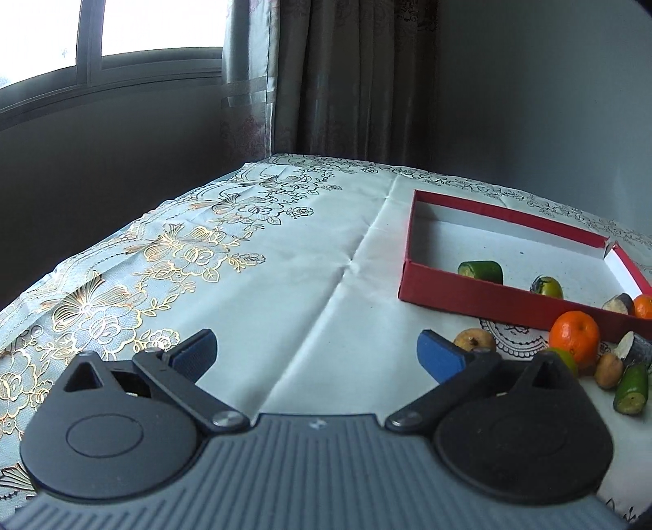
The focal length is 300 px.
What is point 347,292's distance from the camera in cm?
23.5

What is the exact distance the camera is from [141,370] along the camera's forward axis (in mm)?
78

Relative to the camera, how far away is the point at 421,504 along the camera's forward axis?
3.6cm

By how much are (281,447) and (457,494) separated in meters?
0.035

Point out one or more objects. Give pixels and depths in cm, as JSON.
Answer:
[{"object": "floral gold-printed tablecloth", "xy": [244, 261], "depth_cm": 26.7}]

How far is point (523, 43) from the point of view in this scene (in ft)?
2.450

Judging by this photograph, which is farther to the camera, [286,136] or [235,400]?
[286,136]

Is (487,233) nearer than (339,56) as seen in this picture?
Yes

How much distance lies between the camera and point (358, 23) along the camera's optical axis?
683 mm

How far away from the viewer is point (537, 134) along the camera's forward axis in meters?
0.864

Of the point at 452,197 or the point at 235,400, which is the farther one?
the point at 452,197

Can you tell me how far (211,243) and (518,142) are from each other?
1.183 metres

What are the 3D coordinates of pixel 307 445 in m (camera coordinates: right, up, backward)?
(-0.002, -0.038, -0.053)

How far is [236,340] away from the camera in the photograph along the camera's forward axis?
0.184 meters

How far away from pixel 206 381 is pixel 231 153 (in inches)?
27.04

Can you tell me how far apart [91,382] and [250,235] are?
0.805 feet

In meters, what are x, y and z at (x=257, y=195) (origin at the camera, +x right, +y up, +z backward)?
(-0.086, 0.089, -0.420)

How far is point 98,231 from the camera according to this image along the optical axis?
616 millimetres
